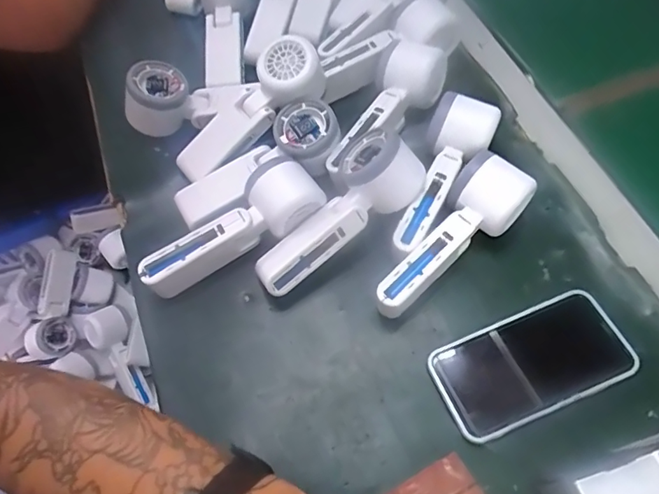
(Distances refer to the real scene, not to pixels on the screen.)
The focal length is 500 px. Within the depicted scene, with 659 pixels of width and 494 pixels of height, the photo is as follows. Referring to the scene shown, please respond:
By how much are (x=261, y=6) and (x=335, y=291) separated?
1.072 feet

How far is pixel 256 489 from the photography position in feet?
0.943

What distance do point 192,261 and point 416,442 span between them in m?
0.225

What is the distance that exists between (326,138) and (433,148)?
3.78 inches

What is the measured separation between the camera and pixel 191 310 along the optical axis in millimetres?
437

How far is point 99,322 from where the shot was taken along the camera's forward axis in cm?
72.5

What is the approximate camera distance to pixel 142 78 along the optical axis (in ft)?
1.514

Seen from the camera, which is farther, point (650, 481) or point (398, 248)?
point (398, 248)

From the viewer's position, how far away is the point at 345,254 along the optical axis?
1.392ft

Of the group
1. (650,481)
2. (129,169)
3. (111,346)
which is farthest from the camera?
(111,346)

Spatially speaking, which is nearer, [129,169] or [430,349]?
[430,349]

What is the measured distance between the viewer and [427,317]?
0.414m

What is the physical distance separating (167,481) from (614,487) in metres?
0.254

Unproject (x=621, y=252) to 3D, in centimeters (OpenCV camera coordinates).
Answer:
(24.3, 0.5, 42.8)

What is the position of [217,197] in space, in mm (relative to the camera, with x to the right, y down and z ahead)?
(-102, -45, 450)

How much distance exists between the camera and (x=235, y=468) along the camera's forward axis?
0.977 ft

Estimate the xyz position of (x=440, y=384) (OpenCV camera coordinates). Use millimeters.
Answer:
(86, 106, 391)

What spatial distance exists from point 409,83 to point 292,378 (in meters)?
0.293

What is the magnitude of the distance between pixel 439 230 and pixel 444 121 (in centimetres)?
10.3

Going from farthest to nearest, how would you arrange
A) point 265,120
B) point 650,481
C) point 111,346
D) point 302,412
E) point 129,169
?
point 111,346, point 129,169, point 265,120, point 302,412, point 650,481

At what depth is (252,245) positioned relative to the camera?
1.440ft

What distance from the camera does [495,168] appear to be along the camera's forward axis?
0.408 m
